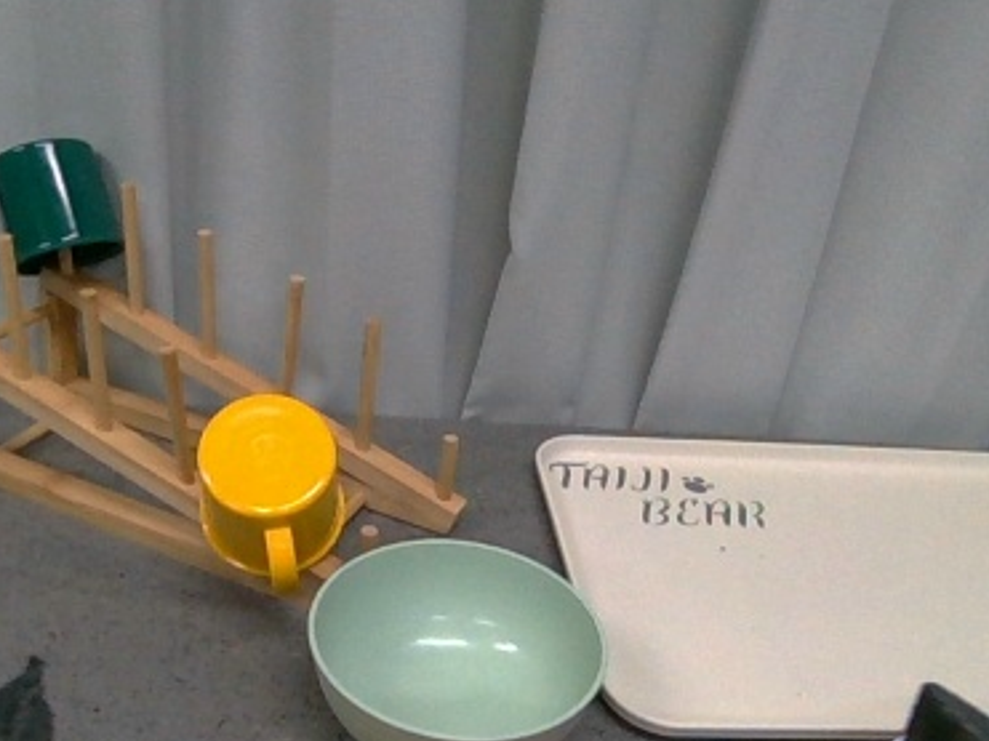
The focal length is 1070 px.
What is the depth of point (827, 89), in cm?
63.5
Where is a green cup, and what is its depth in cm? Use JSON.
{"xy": [46, 182], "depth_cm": 66.1}
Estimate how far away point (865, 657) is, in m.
0.580
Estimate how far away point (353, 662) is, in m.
0.509
